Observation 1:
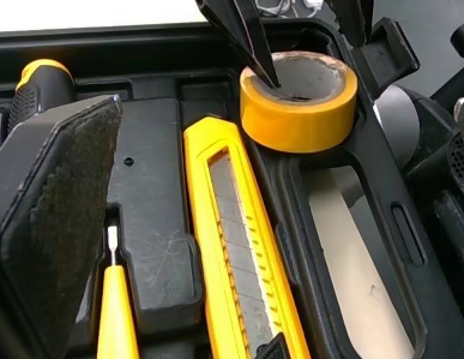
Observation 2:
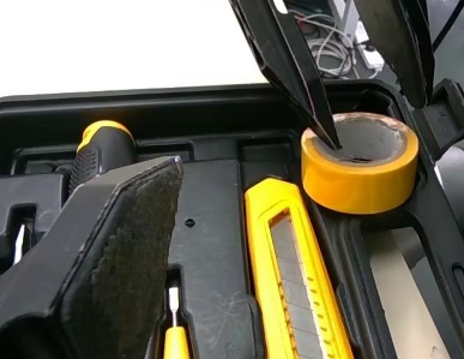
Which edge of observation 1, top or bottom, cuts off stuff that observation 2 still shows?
top
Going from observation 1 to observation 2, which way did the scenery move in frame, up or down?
down
